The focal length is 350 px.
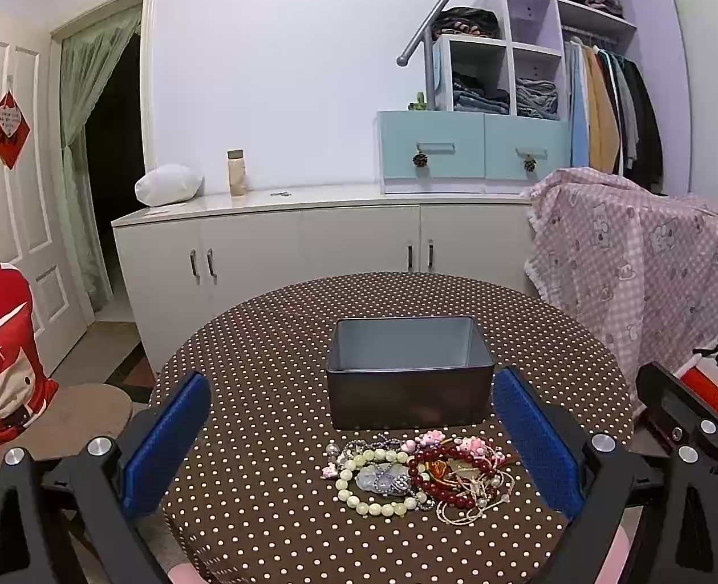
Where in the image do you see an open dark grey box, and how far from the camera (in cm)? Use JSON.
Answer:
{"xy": [408, 375], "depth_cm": 27.5}

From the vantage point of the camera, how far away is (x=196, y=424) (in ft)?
0.314

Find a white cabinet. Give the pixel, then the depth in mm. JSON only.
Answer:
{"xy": [294, 239], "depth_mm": 1126}

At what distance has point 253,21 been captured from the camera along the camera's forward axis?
118.8 centimetres

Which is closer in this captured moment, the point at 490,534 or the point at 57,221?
the point at 490,534

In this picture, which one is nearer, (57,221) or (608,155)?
(608,155)

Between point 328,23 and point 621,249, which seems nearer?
point 621,249

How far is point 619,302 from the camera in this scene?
71.0 centimetres

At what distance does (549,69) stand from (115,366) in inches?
96.57

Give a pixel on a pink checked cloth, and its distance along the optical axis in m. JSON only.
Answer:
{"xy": [636, 262], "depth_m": 0.664}

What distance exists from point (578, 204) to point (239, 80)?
1.446 meters

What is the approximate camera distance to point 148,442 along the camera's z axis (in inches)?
2.76

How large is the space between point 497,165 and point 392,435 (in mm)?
1111

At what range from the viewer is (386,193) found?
3.838ft

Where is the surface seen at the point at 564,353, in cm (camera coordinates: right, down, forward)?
(25.3, 7.9, 37.8)

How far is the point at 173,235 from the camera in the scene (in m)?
1.112

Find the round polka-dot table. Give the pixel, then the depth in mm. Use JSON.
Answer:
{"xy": [266, 353], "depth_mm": 425}

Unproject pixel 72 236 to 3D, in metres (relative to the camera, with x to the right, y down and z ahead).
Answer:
(-1.835, -0.325, 1.686)

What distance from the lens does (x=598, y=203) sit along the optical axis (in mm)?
802

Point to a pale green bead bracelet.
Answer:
(373, 485)

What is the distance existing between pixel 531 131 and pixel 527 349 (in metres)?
1.015

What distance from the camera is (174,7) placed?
1122mm
